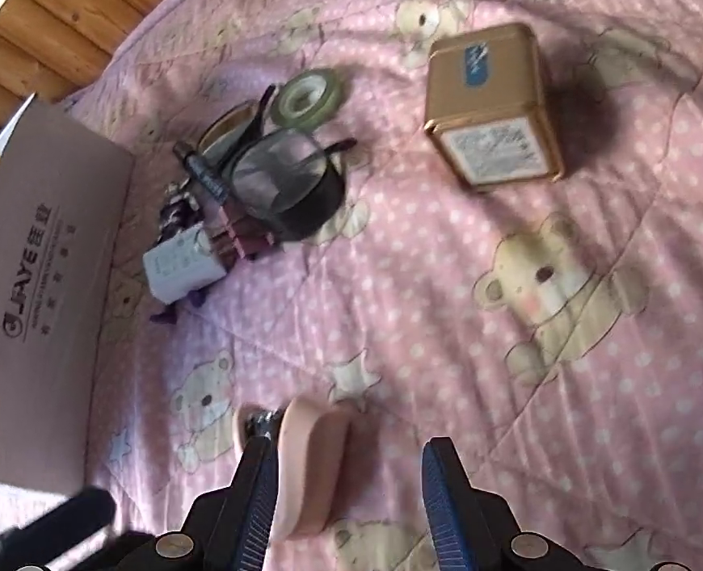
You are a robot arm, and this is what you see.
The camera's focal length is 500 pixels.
What is the depth value of the stapler @ [309, 474]? Report lengths in inches.
=> 7.0 inches
From the camera's point of view, which is nearer: the tin @ [494, 107] or the box @ [26, 304]?
=> the tin
What's the depth of the point at [692, 396] in this frame? Report lengths in inches.
=> 5.1 inches
